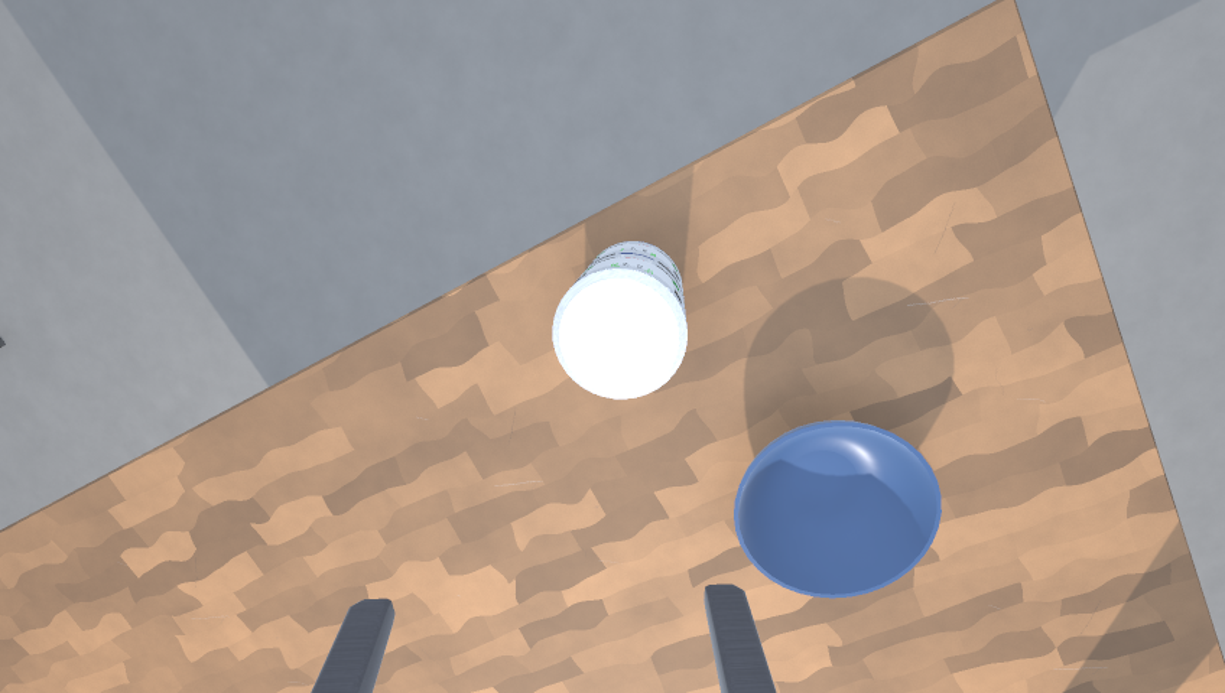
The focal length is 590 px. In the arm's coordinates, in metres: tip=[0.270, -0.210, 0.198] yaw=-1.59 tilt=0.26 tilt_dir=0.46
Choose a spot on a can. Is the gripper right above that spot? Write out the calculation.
Can: pixel (623, 322)
Spot straight below the gripper: (625, 328)
Error right in the picture ≈ -0.001 m
Error up in the picture ≈ 0.003 m
Picture right, in the arm's axes = (cos(yaw), sin(yaw)) = (cos(-1.59), sin(-1.59)) = (-0.019, -1.000)
Picture up, in the arm's axes = (-sin(yaw), cos(yaw)) = (1.000, -0.019)
Move = error right · picture right + error up · picture up = -0.001 · (-0.019, -1.000) + 0.003 · (1.000, -0.019) = (0.003, 0.001) m
New position = tip + move = (0.270, -0.210) + (0.003, 0.001) = (0.273, -0.209) m
Length of the move = √(0.003² + 0.001²) = 0.003 m
Lined up (within 0.02 m)? 0.003 < 0.02, so yes
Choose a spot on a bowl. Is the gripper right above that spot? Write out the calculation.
Bowl: pixel (837, 508)
Spot straight below the gripper: (625, 328)
Error right in the picture ≈ 0.141 m
Error up in the picture ≈ -0.167 m
Picture right, in the arm's axes = (cos(yaw), sin(yaw)) = (cos(-1.59), sin(-1.59)) = (-0.019, -1.000)
Picture up, in the arm's axes = (-sin(yaw), cos(yaw)) = (1.000, -0.019)
Move = error right · picture right + error up · picture up = 0.141 · (-0.019, -1.000) + (-0.167) · (1.000, -0.019) = (-0.170, -0.138) m
New position = tip + move = (0.270, -0.210) + (-0.170, -0.138) = (0.100, -0.348) m
Length of the move = √((-0.170)² + (-0.138)²) = 0.219 m
Lined up (within 0.02 m)? 0.219 ≥ 0.02, so no
